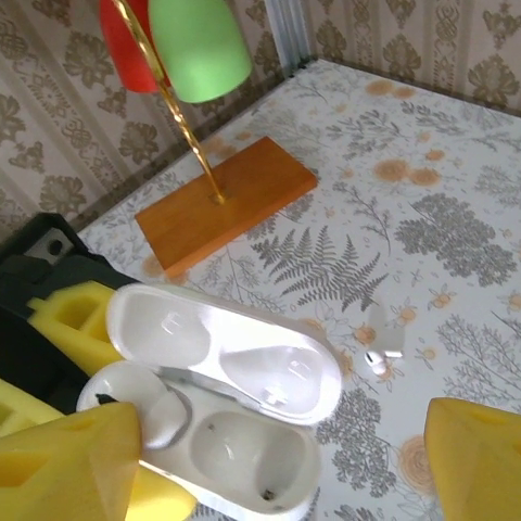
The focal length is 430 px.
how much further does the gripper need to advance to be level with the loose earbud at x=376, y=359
0.223 metres
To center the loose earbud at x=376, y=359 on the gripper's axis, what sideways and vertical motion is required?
Right: 0.085 metres, down: 0.159 metres
